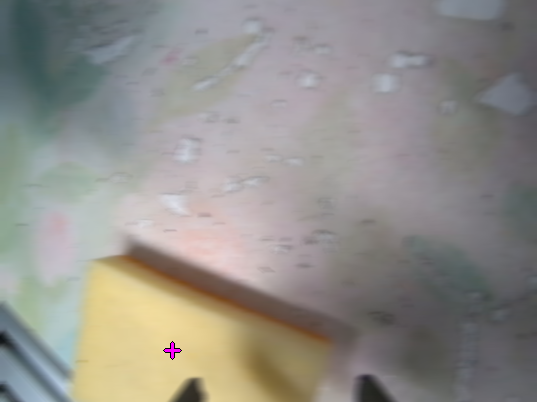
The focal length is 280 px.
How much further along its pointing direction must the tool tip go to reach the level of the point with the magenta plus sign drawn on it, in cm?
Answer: 2.9 cm
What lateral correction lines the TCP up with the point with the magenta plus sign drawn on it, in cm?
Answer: 4.5 cm to the left
